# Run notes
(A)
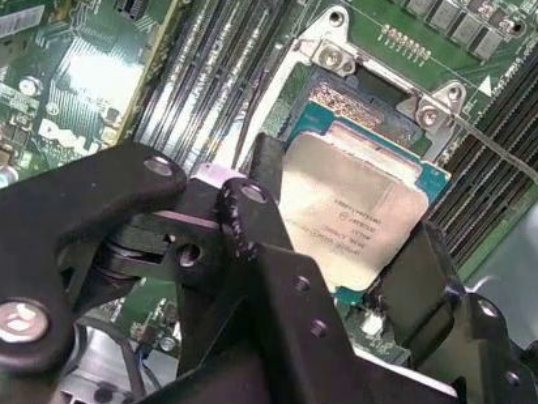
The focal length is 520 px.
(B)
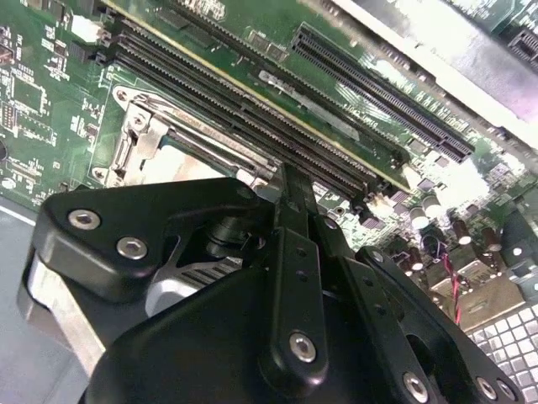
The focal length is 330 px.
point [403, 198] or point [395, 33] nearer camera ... Point [395, 33].
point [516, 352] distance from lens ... 15 cm.
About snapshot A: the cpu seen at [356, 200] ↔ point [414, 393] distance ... 7 cm.
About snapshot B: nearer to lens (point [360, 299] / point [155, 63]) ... Point [360, 299].
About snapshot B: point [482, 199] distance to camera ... 17 cm.
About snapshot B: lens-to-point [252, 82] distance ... 14 cm.
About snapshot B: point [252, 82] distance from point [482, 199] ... 13 cm.
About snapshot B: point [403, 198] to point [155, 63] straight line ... 13 cm.
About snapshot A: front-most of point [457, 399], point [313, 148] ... Point [457, 399].
